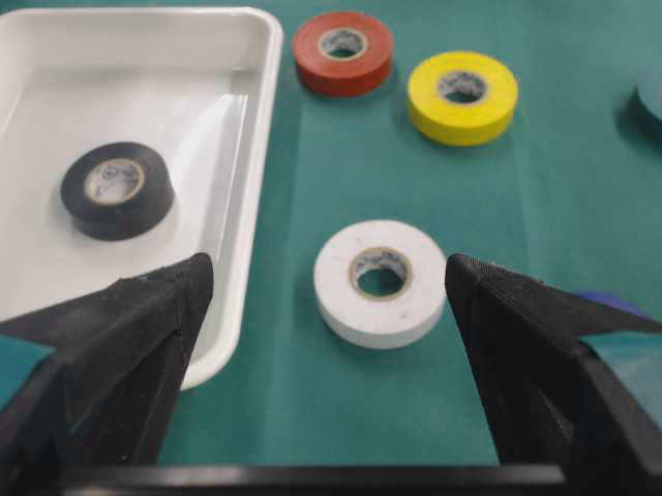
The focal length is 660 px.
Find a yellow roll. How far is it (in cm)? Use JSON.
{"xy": [462, 92], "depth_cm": 47.7}
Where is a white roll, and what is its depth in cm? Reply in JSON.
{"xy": [380, 322], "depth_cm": 35.5}
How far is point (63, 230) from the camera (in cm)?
42.1
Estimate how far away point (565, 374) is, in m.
0.101
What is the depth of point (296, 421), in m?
0.347
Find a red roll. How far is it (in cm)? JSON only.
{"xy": [343, 49], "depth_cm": 50.7}
